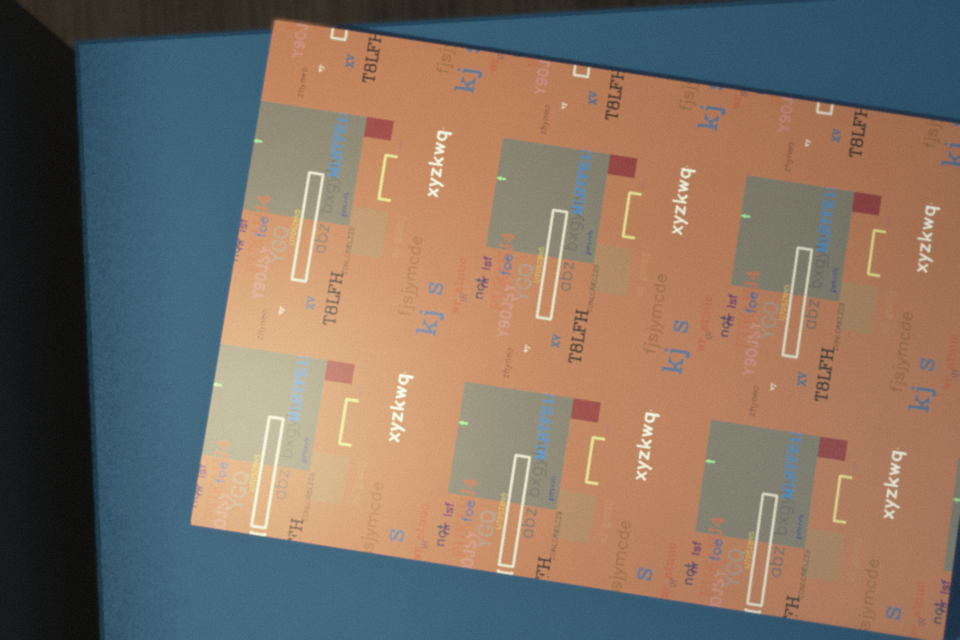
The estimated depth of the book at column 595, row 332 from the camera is 14.9 inches.
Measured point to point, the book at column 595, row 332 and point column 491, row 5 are 32.2 inches apart.
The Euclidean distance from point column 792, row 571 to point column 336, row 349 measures 5.7 inches.
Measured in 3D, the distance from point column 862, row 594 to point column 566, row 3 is 33.6 inches.
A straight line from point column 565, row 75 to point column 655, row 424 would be 4.1 inches long.
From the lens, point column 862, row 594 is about 14.8 inches away.
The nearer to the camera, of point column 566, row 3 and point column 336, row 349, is point column 336, row 349.
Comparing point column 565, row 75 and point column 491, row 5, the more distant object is point column 491, row 5.
